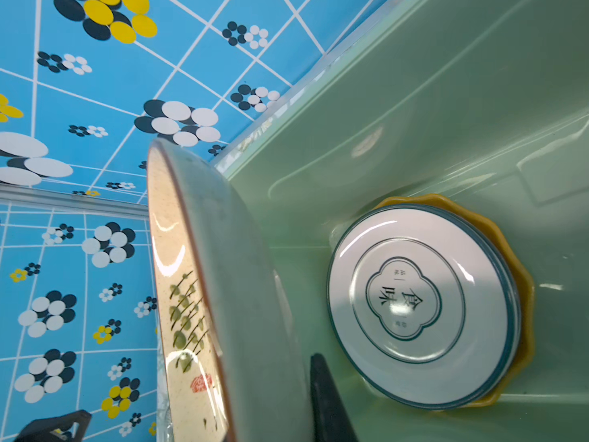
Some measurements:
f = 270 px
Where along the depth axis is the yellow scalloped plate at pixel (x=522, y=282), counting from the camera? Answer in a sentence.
The range from the camera to the yellow scalloped plate at pixel (x=522, y=282) is 22.6 cm.
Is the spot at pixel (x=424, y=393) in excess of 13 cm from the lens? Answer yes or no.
Yes
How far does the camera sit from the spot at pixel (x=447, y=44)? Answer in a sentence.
The distance between the lens and the spot at pixel (x=447, y=44) is 15.4 cm.
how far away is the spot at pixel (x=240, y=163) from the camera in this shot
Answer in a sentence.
Relative to the camera, the spot at pixel (x=240, y=163) sits at a depth of 23.3 cm.
